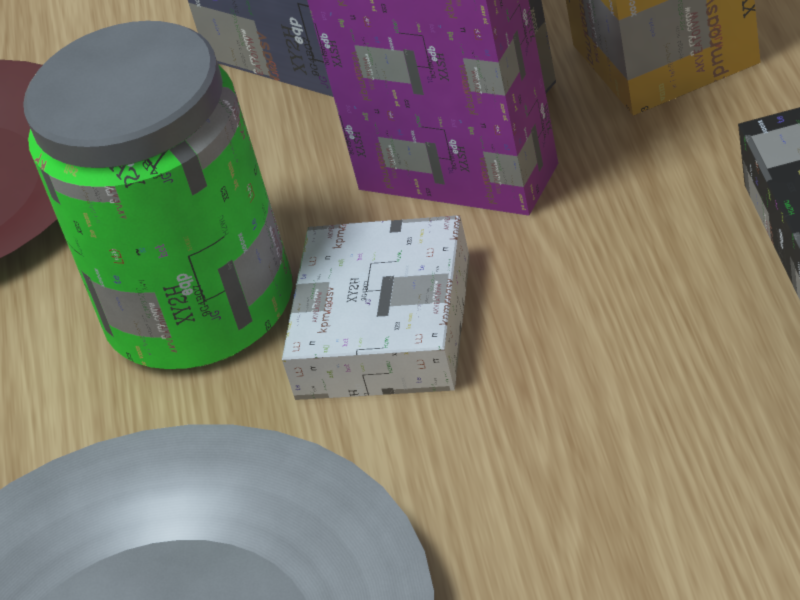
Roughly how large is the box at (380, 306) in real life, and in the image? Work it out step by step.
True size ≈ 7.5 cm
Opposite edges: (291, 312), (464, 302)
Size in pixels = √((464 - 291)² + (312 - 302)²) = 173 px
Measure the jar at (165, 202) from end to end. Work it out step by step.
True size ≈ 15.1 cm
Opposite edges: (97, 31), (227, 357)
Size in pixels = √((227 - 97)² + (357 - 31)²) = 351 px
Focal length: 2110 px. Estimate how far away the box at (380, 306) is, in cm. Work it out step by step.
Distance = focal length × true size / size in pixels = 2110 × 7.5 / 173 = 91.5 cm
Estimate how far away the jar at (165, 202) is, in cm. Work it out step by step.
Distance = focal length × true size / size in pixels = 2110 × 15.1 / 351 = 90.8 cm
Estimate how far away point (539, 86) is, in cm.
94.4
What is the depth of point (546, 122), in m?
0.958
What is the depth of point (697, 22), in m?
0.975
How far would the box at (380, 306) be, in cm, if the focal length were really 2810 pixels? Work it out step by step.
Distance = focal length × true size / size in pixels = 2810 × 7.5 / 173 = 121.8 cm
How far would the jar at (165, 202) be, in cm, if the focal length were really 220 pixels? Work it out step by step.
Distance = focal length × true size / size in pixels = 220 × 15.1 / 351 = 9.5 cm
